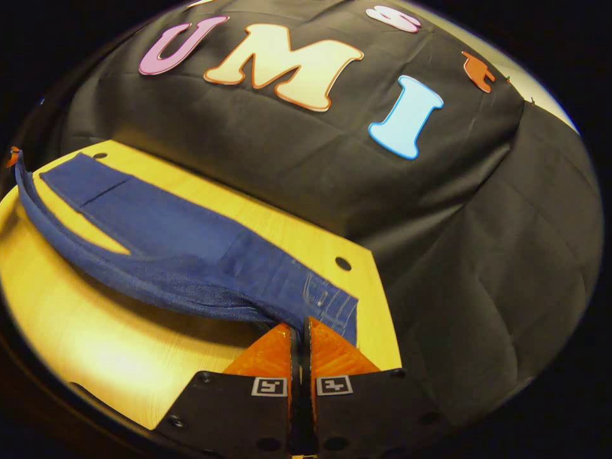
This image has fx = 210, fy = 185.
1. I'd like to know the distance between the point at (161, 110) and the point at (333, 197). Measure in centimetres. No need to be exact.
around 57 cm
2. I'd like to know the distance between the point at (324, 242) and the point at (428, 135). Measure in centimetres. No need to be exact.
around 48 cm
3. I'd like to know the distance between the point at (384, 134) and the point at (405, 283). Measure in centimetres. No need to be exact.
around 62 cm
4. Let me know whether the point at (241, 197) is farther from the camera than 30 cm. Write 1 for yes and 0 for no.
1
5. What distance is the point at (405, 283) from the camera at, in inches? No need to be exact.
around 28 in
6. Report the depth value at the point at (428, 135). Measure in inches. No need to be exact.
around 18 in
